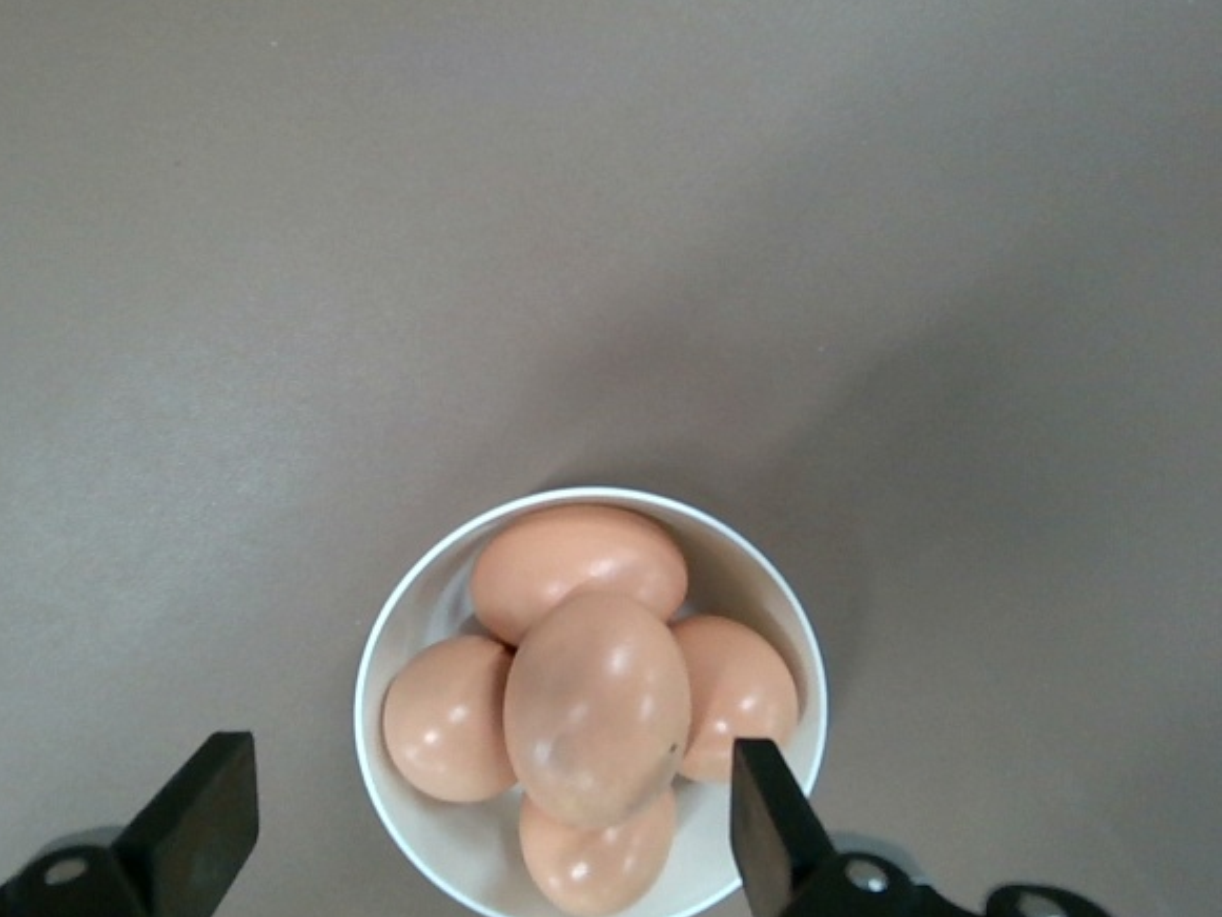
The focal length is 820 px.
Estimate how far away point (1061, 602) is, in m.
0.250
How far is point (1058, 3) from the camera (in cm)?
23.3
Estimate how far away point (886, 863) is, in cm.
10.6
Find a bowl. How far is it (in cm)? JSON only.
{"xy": [461, 846], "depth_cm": 21.3}
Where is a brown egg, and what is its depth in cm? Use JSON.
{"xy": [556, 552], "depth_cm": 20.4}
